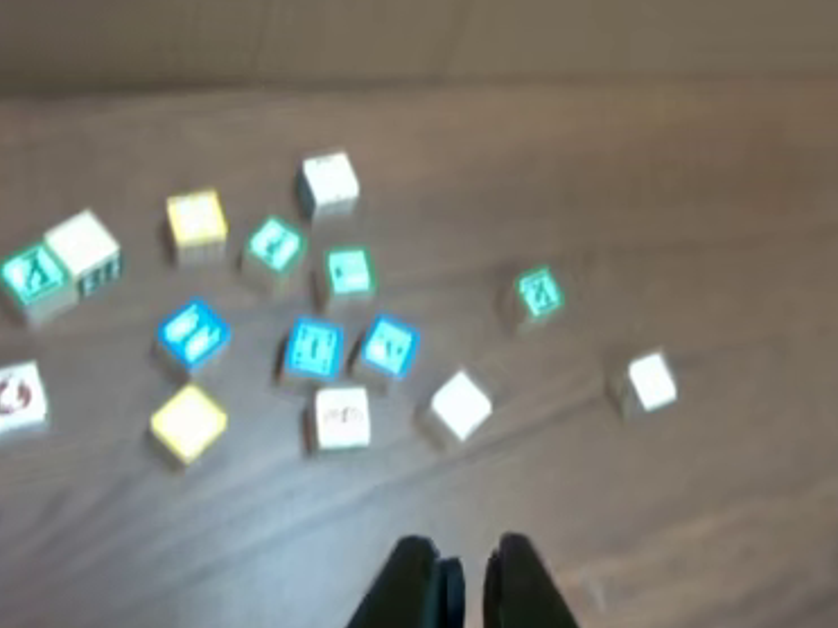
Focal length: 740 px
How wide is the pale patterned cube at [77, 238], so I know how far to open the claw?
Approximately 0.03 m.
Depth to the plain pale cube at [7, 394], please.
Approximately 0.37 m.
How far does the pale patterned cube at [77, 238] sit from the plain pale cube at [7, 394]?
Approximately 0.09 m.
